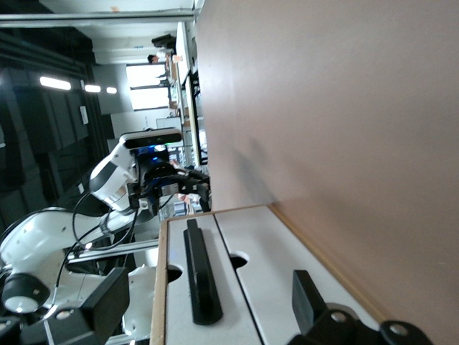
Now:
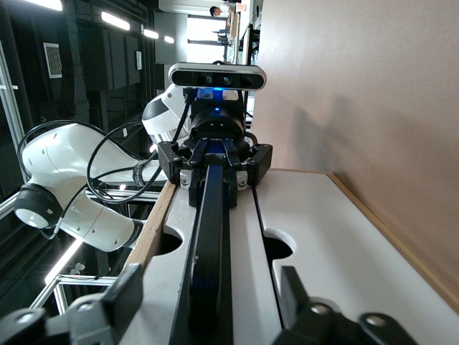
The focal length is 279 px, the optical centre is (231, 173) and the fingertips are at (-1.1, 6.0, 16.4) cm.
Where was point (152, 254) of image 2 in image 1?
[167, 283]
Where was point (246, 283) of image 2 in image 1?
[224, 286]
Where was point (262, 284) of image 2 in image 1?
[233, 284]
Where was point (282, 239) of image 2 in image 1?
[240, 256]
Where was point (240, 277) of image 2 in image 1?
[220, 283]
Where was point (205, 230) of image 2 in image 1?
[197, 257]
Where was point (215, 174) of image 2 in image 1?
[192, 224]
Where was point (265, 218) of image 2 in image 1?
[229, 246]
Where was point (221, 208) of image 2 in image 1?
[202, 244]
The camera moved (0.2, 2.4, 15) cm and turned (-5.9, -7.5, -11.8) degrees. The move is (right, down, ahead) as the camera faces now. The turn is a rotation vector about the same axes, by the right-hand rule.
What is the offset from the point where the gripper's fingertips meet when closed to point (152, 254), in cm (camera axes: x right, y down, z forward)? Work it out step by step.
In image 1: (167, 283)
Lens distortion: small
With the camera's turn undone = (167, 283) rotated by (5.9, 7.5, 11.8) degrees = (189, 238)
Parallax in x = 189 − 152 = 37 px
Pixels from centre = 189 − 231 = -42 px
Depth = (focal length × move right − pixels from centre × move ahead) ÷ parallax = (279 × 0.2 − (-42) × 15) ÷ 37 = (55.8 − (-630)) ÷ 37 = 685.8 ÷ 37 = 18.5 cm
Right of the camera = (x − centre x) × depth ÷ focal length = (152 − 231) × 18.5 ÷ 279 = -5.2 cm
Down from the camera = (y − centre y) × depth ÷ focal length = (254 − 173) × 18.5 ÷ 279 = 5.4 cm
From the fingertips = (right, down, depth) − fingertips = (-5.2, 5.4, 18.5) − (-1.1, 6.0, 16.4) = (-4.1, -0.6, 2.1) cm
Between the fingers? no
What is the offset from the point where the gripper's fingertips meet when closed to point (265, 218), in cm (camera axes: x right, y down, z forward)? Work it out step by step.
In image 1: (229, 246)
Lens distortion: small, but the point shifts too little to triangulate reliably
Depth ≈ 23.9 cm
Right of the camera = (x − centre x) × depth ÷ focal length = (265 − 231) × 23.9 ÷ 279 = 2.9 cm
Down from the camera = (y − centre y) × depth ÷ focal length = (218 − 173) × 23.9 ÷ 279 = 3.9 cm
From the fingertips = (right, down, depth) − fingertips = (2.9, 3.9, 23.9) − (-1.1, 6.0, 16.4) = (4.0, -2.1, 7.5) cm
Between the fingers? no
